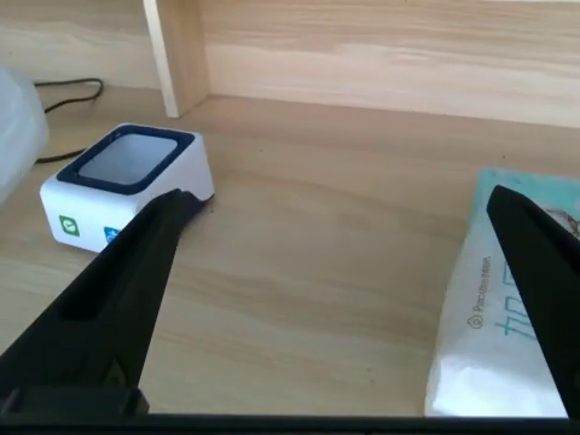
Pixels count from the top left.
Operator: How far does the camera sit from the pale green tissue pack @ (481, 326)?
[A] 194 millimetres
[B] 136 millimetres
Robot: [A]
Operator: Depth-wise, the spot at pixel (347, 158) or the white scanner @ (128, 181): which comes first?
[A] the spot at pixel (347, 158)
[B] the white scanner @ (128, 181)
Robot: [B]
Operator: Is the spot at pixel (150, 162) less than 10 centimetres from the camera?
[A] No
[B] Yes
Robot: [A]
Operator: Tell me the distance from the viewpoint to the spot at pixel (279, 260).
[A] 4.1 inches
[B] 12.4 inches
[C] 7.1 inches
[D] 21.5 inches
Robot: [B]
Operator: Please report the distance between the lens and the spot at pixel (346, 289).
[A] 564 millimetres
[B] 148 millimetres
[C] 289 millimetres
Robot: [C]
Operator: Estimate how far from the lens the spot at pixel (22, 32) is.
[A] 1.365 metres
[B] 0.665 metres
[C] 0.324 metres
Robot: [B]
